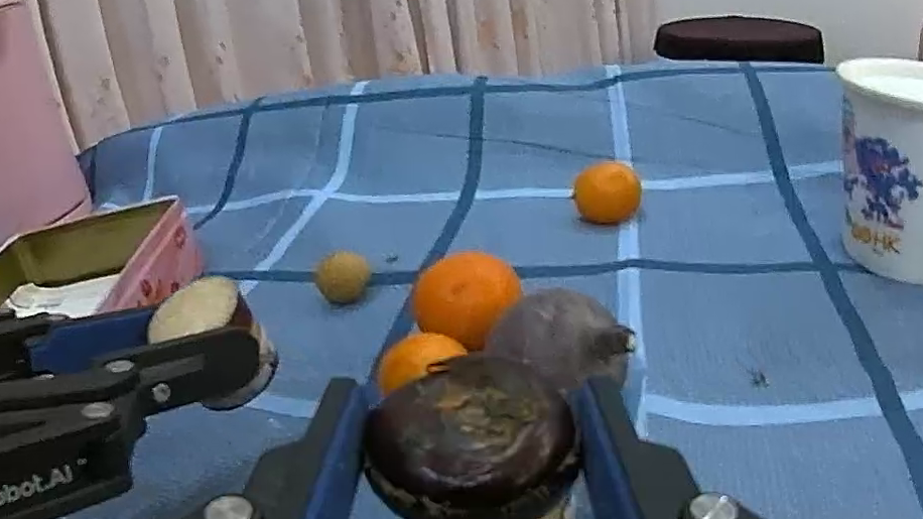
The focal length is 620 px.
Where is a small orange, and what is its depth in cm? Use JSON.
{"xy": [611, 188], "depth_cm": 34.4}
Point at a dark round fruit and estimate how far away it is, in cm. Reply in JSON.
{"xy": [476, 447], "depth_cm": 10.5}
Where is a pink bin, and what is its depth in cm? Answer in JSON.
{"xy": [0, 125], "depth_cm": 42.4}
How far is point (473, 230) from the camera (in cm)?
36.8
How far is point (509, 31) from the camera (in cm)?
187.4
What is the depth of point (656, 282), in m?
0.28
